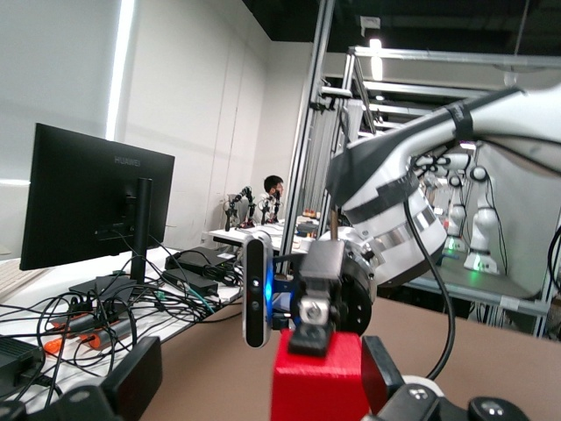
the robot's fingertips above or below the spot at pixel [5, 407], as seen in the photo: above
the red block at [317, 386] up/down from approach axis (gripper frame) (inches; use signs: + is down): 1.9
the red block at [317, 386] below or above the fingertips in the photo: below
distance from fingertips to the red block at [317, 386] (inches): 2.8
